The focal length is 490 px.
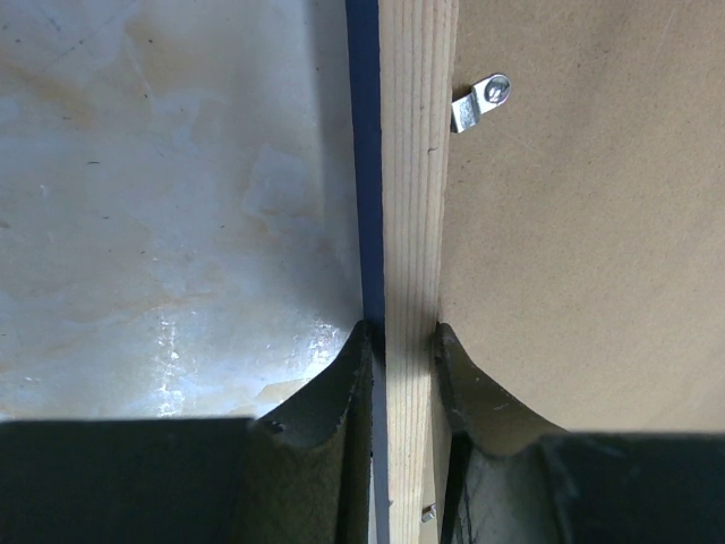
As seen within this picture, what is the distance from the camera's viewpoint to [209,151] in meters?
0.105

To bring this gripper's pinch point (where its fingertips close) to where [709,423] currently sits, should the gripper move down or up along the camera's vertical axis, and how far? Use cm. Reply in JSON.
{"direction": "down", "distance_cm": 8.8}

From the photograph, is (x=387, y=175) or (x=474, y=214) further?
(x=474, y=214)

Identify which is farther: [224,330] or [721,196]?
[721,196]

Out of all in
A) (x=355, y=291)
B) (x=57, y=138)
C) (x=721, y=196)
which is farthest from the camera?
(x=721, y=196)

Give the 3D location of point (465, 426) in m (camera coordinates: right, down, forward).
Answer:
(0.016, 0.023, 0.073)

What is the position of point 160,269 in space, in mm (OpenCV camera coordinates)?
(-46, -1, 117)

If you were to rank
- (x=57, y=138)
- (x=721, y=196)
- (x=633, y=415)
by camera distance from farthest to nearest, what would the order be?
(x=633, y=415)
(x=721, y=196)
(x=57, y=138)

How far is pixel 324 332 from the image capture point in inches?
5.82

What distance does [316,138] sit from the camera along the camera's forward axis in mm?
111

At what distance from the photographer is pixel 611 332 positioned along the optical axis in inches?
7.85

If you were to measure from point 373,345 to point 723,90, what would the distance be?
0.131 m

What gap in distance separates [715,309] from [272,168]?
0.739ft

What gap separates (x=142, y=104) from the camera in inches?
3.76

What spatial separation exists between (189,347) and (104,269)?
3.1 cm

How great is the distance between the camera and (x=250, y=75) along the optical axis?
98 mm

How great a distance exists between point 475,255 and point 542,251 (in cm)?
2.6

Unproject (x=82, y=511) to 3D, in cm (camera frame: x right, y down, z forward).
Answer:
(-1.8, 1.5, 3.2)

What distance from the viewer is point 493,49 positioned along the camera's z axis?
107mm

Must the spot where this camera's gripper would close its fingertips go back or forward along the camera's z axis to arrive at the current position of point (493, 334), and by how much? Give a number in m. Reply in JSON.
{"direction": "forward", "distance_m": 0.022}

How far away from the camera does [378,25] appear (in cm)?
9.3

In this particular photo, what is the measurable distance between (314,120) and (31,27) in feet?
0.164

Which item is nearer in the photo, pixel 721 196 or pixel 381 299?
pixel 381 299

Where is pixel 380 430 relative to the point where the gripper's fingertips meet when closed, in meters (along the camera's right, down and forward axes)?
(-0.007, 0.034, 0.018)

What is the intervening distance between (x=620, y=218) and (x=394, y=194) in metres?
0.090

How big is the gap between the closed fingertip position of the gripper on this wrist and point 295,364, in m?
0.035

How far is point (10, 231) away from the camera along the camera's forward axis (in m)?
0.102
